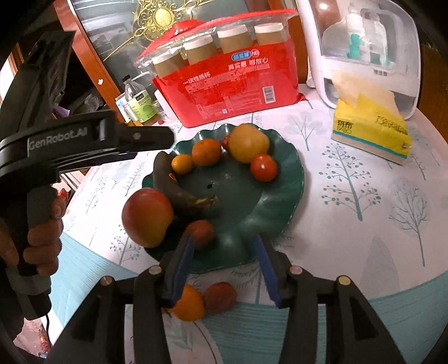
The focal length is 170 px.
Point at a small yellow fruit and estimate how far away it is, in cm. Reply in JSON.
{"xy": [182, 163], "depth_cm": 25.9}
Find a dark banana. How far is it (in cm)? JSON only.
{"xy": [185, 205], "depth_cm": 20.2}
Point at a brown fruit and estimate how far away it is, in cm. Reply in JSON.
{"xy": [220, 296], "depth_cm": 13.0}
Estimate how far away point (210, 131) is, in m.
0.30
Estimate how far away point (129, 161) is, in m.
0.40
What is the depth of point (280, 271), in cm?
7.6
